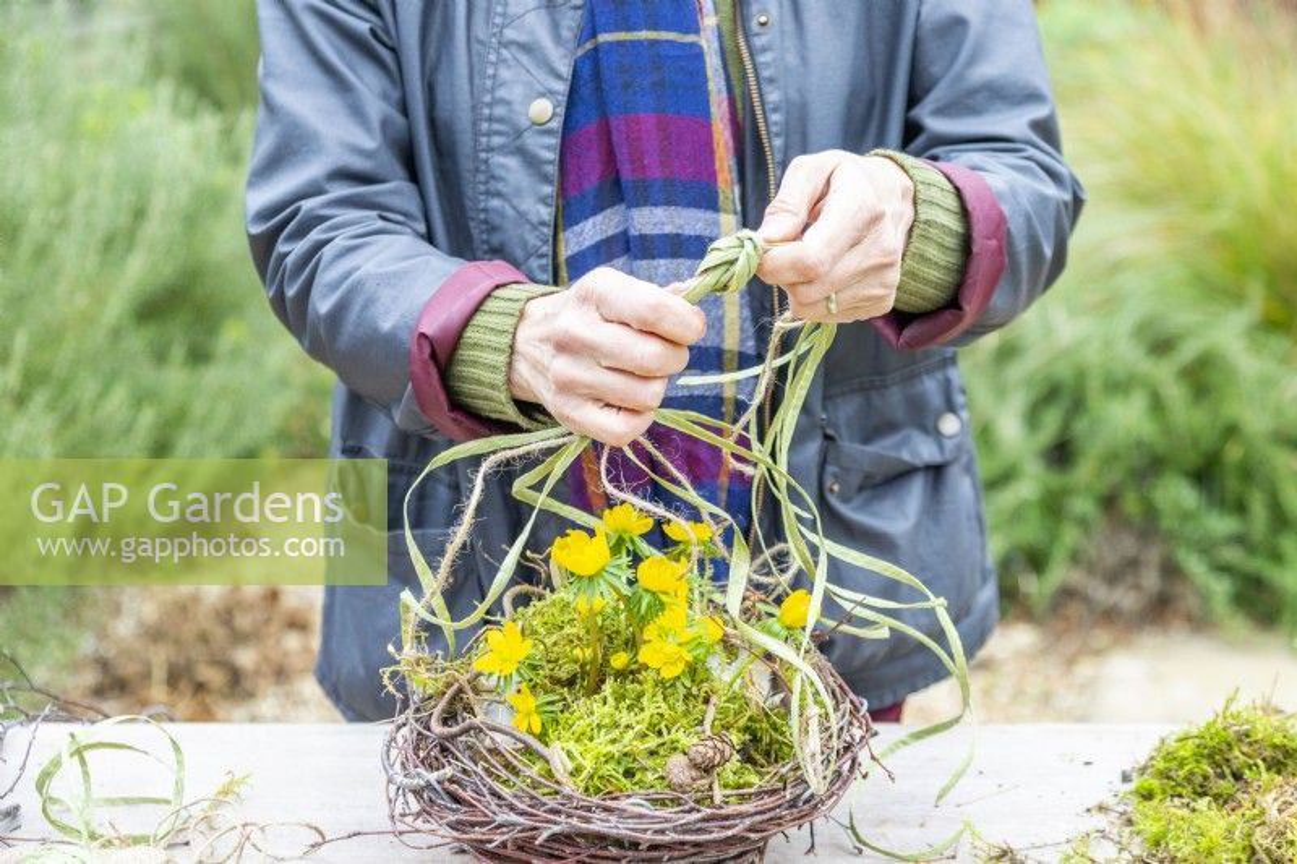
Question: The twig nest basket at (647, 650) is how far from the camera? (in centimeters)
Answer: around 126.4 centimeters

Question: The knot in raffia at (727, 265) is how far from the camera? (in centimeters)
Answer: around 126.6 centimeters

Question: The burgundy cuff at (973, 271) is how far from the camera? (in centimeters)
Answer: around 147.4 centimeters

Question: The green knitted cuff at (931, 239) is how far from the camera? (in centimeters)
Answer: around 144.4 centimeters

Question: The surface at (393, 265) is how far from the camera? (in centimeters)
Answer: around 143.6 centimeters

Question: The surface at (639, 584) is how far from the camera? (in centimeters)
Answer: around 128.3 centimeters

